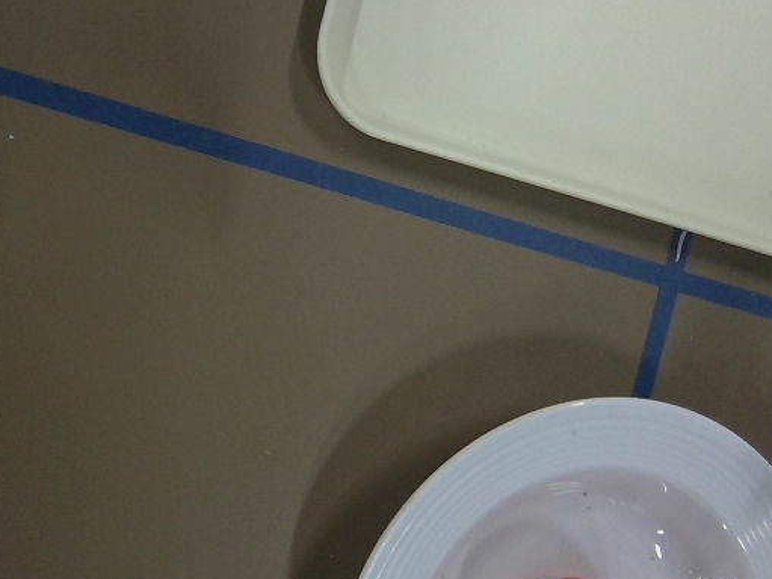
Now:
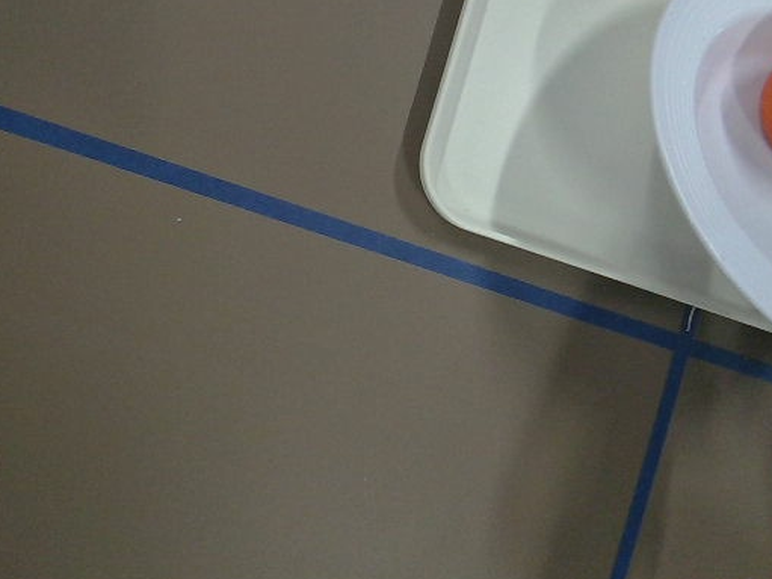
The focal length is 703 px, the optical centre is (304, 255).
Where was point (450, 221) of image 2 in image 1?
[361, 129]
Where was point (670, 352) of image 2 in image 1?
[652, 287]
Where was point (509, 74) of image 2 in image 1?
out of view
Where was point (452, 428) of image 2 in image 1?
[376, 387]
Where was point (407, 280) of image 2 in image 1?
[312, 206]
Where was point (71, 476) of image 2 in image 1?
out of view
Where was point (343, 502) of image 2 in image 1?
[241, 481]
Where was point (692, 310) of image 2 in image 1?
[682, 236]
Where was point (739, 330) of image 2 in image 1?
[743, 259]
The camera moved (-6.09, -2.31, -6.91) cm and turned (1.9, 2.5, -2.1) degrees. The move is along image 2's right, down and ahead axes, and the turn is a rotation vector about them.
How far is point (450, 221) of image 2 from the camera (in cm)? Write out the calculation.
Match in image 1: (361, 129)
Lens distortion: small
With the camera's turn undone = (361, 129) rotated by (-1.9, -2.5, 2.1) degrees = (334, 155)
Disparity in x = 334 - 450 = -116 px
Pixels from centre = 334 - 304 = 30 px
Depth = (focal length · move right - pixels from centre · move ahead) / disparity = (703 · (-6.09) - 30 · (-6.91)) / (-116) = (-4281.27 - (-207.3)) / (-116) = -4073.97 / (-116) = 35.1 cm
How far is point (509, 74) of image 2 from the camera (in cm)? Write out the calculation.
Match in image 1: out of view, so can't triangulate
Estimated depth ≈ 36.7 cm
